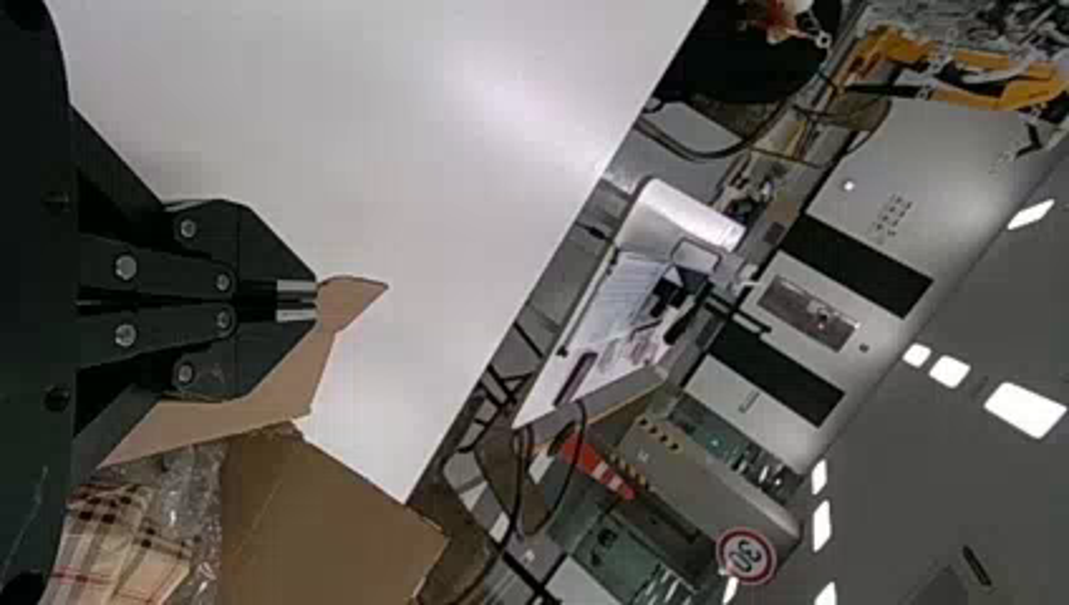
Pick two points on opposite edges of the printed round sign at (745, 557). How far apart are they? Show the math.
Physical span ≈ 42.6 cm
Opposite edges: (719, 557), (775, 557)
Span in pixels = 775 - 719 = 56 px
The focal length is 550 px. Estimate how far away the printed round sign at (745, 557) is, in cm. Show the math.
Depth = focal length * physical span / span in pixels = 550 * 42.6 / 56 = 418.4 cm
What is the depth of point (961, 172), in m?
8.206
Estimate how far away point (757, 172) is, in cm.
470.2
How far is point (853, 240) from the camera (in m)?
8.914
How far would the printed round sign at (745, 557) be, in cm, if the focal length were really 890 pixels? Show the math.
Depth = focal length * physical span / span in pixels = 890 * 42.6 / 56 = 677.0 cm
